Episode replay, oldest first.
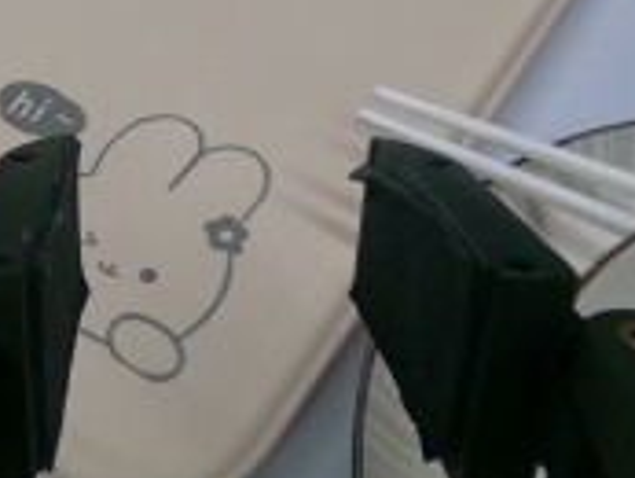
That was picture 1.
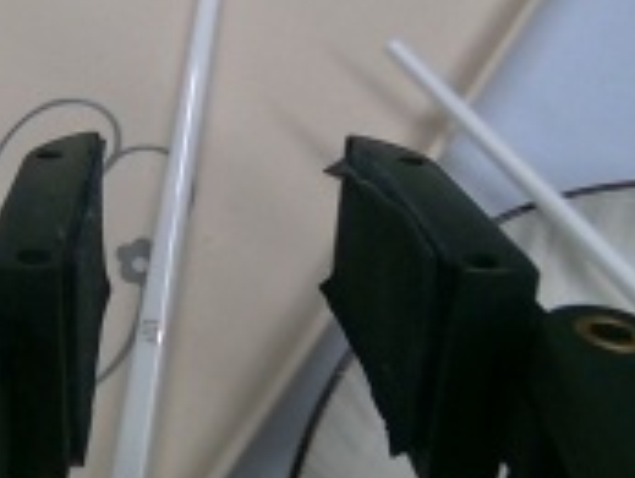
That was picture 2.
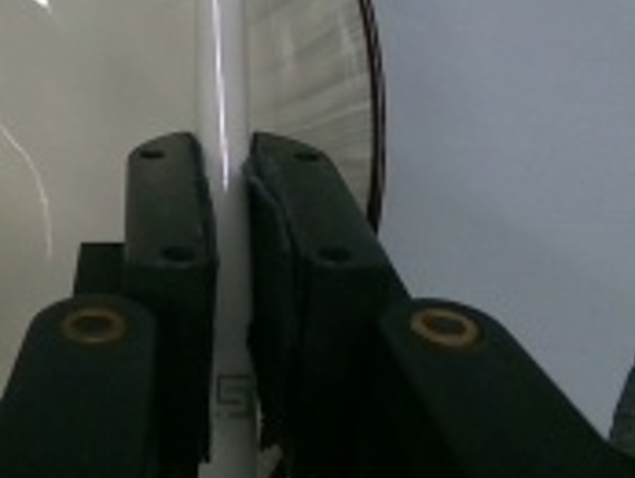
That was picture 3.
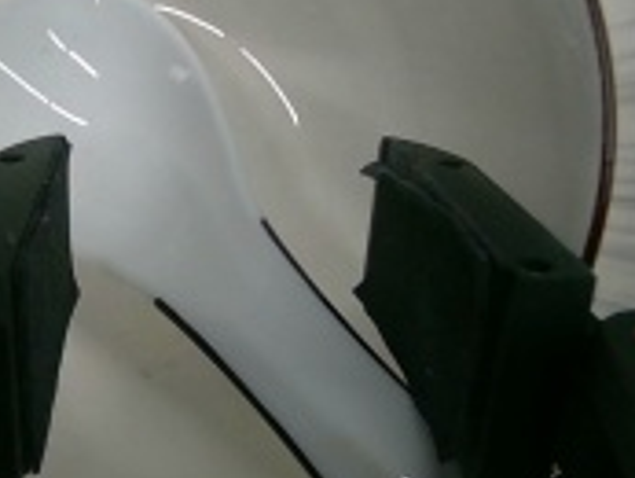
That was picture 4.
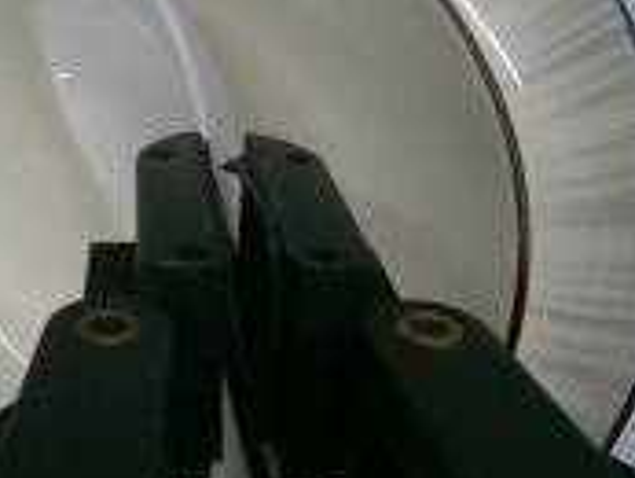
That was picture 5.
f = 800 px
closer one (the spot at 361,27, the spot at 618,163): The spot at 361,27
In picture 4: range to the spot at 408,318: 10cm
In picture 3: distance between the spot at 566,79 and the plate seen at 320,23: 6cm
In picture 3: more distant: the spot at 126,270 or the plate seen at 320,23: The plate seen at 320,23
